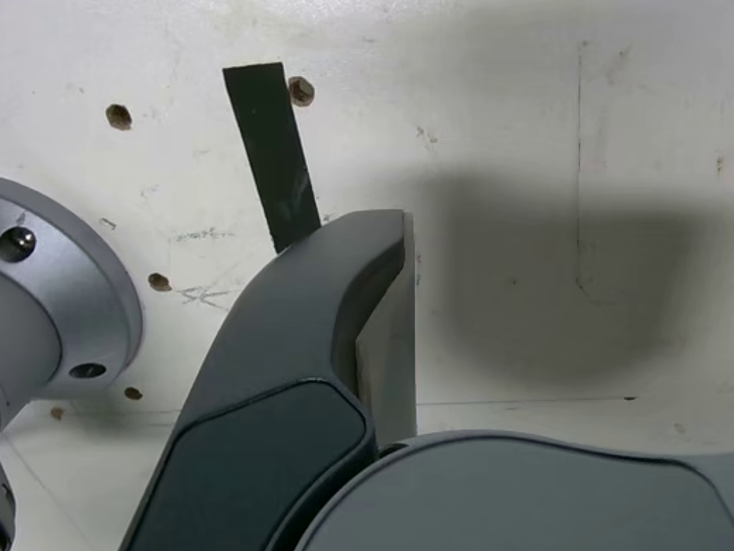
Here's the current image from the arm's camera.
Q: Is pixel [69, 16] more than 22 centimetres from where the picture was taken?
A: no
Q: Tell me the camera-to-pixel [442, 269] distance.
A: 21 centimetres
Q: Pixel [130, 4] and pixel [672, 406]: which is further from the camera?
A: pixel [672, 406]
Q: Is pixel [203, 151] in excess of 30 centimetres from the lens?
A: no
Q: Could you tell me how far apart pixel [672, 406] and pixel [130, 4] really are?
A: 25 centimetres
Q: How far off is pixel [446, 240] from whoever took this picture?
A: 20 centimetres
